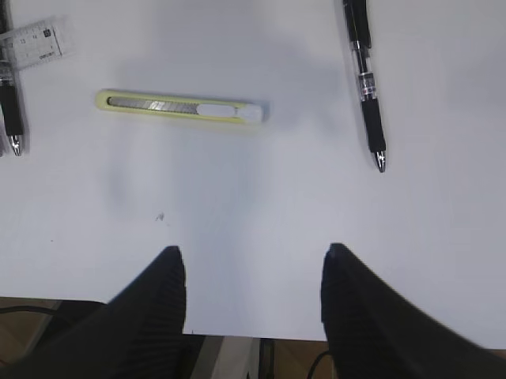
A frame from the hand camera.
What's the forward offset of the black pen at (9, 102) from the fingertips along the tool axis?
[A] 201 mm
[B] 92 mm
[C] 19 mm
[D] 42 mm
Answer: [A] 201 mm
Is the black pen at (9, 102) positioned to the left or right of the gripper in this frame?
[A] left
[B] right
Answer: [A] left
